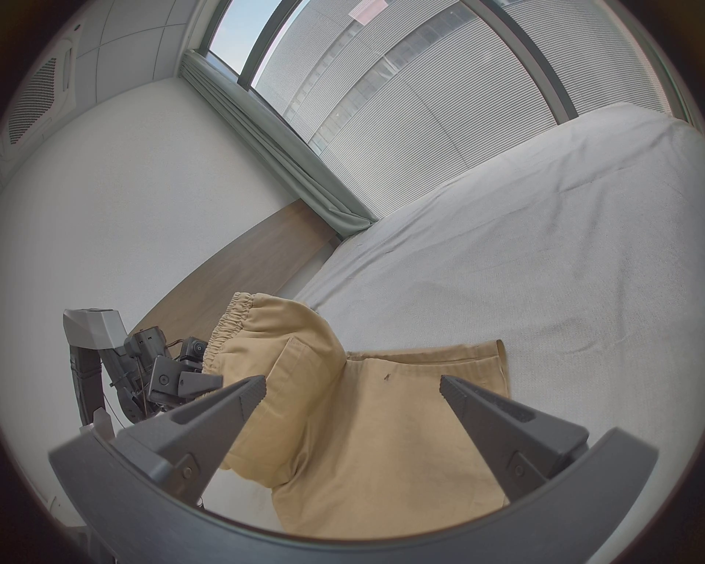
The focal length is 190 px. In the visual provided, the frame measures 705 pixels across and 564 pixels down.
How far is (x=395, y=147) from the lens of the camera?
95.8cm

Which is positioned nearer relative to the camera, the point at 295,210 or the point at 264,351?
the point at 264,351

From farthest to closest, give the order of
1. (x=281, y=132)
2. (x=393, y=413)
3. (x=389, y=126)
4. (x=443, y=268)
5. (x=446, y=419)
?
(x=281, y=132) > (x=389, y=126) > (x=443, y=268) > (x=393, y=413) > (x=446, y=419)

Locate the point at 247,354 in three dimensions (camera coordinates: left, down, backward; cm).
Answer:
(9.8, 6.8, -16.0)

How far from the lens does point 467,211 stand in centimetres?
43.2

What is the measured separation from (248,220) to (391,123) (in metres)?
1.038

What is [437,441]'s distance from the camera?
129mm

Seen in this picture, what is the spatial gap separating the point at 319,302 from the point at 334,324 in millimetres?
210

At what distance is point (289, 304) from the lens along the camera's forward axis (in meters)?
0.207

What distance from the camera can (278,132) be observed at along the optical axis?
3.326 ft

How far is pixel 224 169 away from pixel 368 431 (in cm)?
156.8

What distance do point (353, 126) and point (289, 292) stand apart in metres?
1.113

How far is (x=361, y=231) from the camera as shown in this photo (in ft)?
4.139

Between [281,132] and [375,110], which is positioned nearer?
[375,110]

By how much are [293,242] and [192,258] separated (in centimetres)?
61.6

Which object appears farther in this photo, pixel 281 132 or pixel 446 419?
pixel 281 132

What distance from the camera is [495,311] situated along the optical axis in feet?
0.619

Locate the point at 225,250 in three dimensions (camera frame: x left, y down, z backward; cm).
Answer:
(69.4, -17.7, -92.6)

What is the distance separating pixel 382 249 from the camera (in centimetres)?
64.7

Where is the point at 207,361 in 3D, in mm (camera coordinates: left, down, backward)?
(142, 77, -152)

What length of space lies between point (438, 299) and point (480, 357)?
136 mm

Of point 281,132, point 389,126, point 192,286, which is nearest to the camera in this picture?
point 192,286

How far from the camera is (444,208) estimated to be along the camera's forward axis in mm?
570
